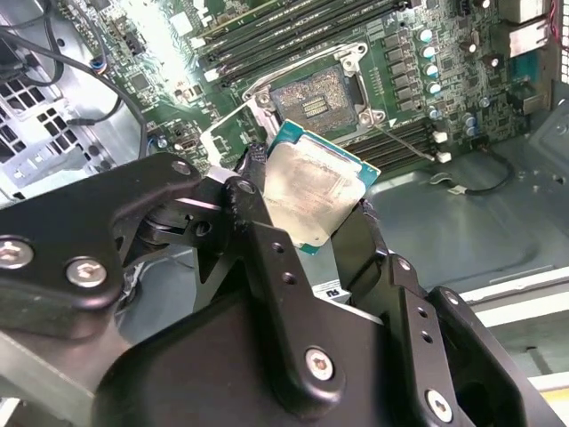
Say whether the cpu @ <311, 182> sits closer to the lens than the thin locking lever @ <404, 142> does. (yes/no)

Yes

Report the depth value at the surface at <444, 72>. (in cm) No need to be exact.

27 centimeters

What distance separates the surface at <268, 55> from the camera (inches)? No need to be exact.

10 inches

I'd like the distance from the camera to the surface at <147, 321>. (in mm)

308 millimeters

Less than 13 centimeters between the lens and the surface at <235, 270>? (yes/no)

Yes

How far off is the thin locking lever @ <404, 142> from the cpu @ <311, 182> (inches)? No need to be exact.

8 inches

